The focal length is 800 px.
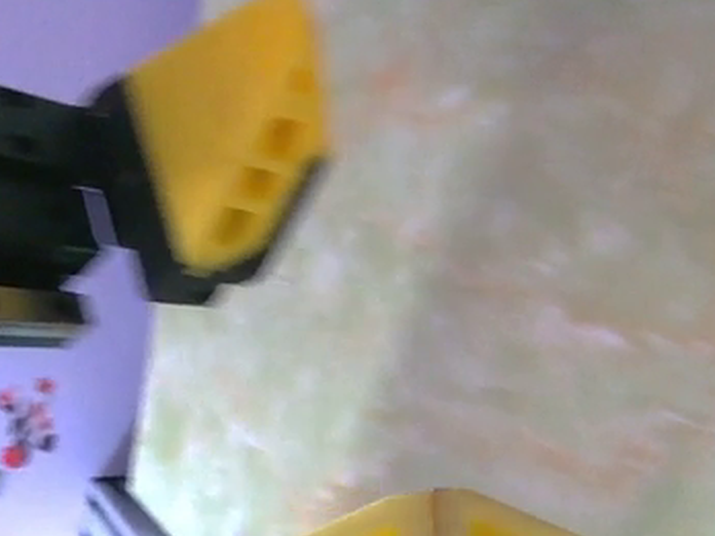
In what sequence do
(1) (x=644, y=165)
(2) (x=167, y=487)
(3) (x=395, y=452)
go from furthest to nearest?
1. (2) (x=167, y=487)
2. (3) (x=395, y=452)
3. (1) (x=644, y=165)

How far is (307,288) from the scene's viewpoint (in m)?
0.407

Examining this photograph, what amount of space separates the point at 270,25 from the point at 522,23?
0.500ft

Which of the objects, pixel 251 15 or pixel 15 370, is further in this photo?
pixel 15 370

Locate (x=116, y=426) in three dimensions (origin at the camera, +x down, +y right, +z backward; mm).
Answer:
(125, -191, -660)

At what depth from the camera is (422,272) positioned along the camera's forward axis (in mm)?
329

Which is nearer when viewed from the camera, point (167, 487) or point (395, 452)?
point (395, 452)

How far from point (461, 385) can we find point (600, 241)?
83mm

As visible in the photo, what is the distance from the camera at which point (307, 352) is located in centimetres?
40.1

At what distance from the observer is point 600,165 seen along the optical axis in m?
0.254

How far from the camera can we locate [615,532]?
23.9 centimetres

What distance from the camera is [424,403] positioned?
321 mm

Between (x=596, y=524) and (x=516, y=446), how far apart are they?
0.132 ft

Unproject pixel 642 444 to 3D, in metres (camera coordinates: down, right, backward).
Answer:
(0.052, 0.084, -0.233)

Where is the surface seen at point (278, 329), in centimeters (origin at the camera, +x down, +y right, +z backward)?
(3.2, -4.1, -42.8)

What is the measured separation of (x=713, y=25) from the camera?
22.2 centimetres

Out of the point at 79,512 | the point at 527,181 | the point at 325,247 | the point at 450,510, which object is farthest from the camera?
the point at 79,512

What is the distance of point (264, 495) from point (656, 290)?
260 mm

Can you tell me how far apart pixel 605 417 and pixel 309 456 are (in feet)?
0.592

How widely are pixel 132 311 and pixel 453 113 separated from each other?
1.341 ft

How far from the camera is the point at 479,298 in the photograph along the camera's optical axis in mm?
298

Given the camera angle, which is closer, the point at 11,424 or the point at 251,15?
the point at 251,15

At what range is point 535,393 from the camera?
27.1 centimetres
